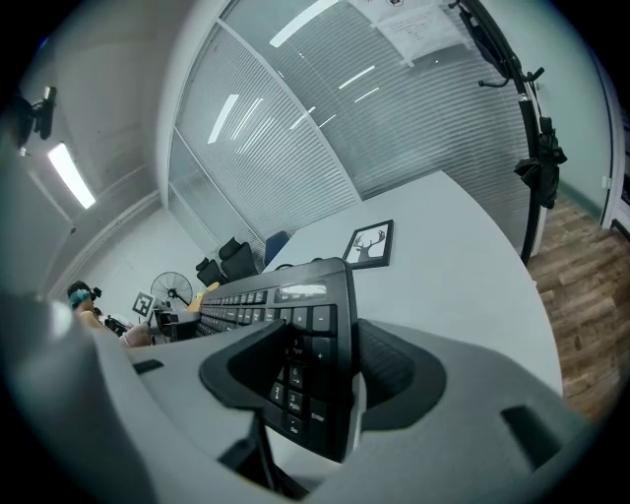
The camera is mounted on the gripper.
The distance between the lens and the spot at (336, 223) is 29.2 in.
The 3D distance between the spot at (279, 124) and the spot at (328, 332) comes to 38.7 in.
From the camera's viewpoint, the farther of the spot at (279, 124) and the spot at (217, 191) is the spot at (217, 191).
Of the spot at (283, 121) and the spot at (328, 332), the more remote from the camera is the spot at (283, 121).
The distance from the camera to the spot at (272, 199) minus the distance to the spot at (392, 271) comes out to 29.9 in.
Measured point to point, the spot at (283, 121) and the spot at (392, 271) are 35.7 in apart.
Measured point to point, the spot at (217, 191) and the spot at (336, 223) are 52.0 in apart.
